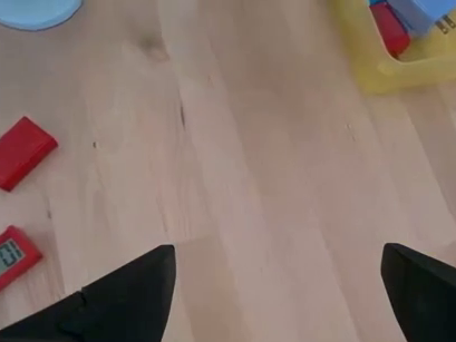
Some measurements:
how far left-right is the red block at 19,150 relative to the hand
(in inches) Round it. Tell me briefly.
8 inches left or so.
